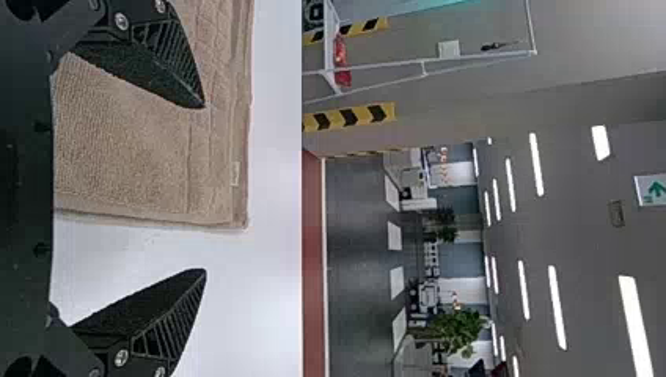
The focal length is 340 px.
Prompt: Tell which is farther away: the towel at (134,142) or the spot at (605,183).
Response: The spot at (605,183).

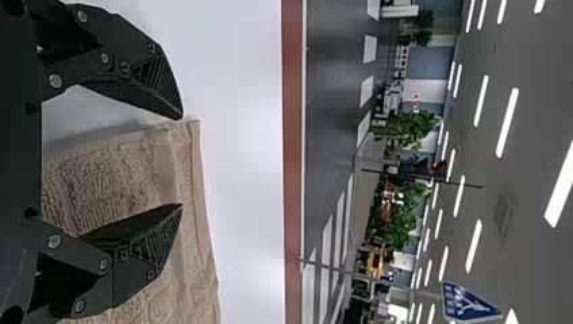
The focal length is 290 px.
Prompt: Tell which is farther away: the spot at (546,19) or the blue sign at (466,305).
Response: The spot at (546,19).

